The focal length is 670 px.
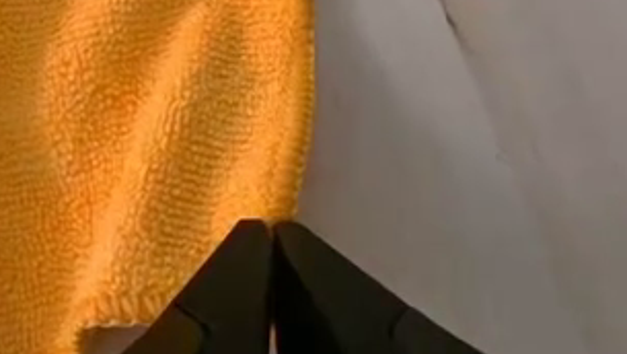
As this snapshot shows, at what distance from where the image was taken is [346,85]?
0.486ft

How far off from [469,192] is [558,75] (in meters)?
0.033

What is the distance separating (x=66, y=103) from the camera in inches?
5.34

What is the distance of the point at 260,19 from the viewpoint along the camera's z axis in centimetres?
13.9

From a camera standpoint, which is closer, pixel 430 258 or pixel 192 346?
pixel 192 346

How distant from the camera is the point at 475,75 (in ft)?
0.497

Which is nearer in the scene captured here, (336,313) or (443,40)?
(336,313)

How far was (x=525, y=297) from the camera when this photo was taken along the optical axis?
0.148 m

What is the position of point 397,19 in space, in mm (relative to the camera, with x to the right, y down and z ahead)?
(18, -35, 151)

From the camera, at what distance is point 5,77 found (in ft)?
0.441

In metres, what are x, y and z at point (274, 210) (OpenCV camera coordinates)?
(-0.008, 0.006, 0.131)

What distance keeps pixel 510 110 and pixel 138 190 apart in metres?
0.082

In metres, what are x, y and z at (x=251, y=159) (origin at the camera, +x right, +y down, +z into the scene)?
(-0.013, -0.004, 0.133)

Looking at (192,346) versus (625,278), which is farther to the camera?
(625,278)

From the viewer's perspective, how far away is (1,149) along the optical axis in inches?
5.23

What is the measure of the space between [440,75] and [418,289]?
1.83 inches

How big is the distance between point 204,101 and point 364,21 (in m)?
0.042

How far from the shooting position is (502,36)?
0.153m

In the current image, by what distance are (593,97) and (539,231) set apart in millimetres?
32

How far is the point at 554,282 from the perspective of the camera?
14.9 centimetres

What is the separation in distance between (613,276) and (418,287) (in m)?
0.041
